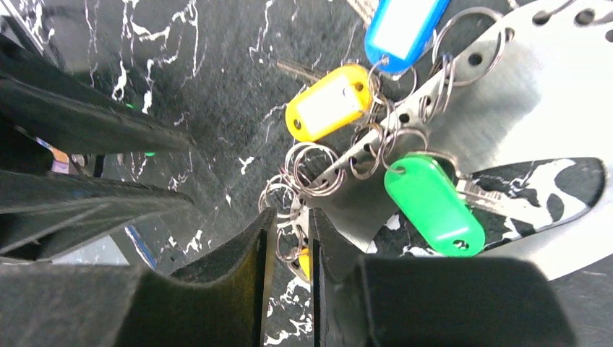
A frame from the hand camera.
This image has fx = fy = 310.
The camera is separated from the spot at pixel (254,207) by 19.6 cm.
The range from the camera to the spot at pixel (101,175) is 32.7 cm.
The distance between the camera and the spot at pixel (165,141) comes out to 16.3 cm.
